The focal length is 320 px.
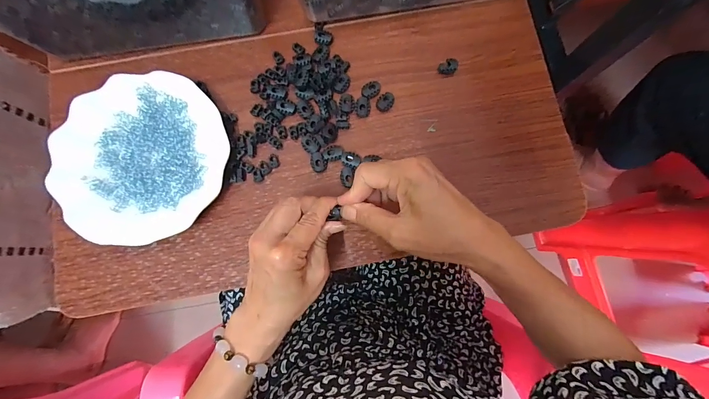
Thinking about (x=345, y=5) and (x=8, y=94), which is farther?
(x=8, y=94)

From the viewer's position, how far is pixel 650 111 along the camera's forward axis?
0.50 meters

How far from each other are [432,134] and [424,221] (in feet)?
0.54

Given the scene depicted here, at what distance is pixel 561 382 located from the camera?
255 millimetres

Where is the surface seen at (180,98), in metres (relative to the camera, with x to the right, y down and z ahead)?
(-0.194, -0.112, 0.358)

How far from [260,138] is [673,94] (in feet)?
1.90

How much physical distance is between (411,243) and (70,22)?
0.41 m

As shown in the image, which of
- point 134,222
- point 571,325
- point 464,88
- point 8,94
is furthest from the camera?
point 8,94

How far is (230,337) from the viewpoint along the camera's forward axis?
11.13 inches

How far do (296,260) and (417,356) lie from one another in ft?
0.64

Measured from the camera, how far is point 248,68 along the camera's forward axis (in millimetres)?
405

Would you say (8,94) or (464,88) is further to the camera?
(8,94)

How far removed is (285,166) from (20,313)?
1.321 feet

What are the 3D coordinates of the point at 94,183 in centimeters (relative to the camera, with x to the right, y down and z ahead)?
(-28.1, -1.7, 34.7)

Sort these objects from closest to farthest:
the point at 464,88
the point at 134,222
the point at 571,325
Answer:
the point at 571,325
the point at 134,222
the point at 464,88

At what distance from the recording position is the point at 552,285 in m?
0.27

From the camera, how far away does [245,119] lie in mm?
376

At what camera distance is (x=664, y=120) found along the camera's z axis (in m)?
0.48

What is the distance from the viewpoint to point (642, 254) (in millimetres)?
625

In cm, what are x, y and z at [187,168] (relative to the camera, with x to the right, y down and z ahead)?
(-18.2, -3.3, 34.9)

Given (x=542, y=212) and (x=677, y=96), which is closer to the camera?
(x=542, y=212)

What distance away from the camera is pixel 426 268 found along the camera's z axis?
46.0cm

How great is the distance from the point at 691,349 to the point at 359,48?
1.01m
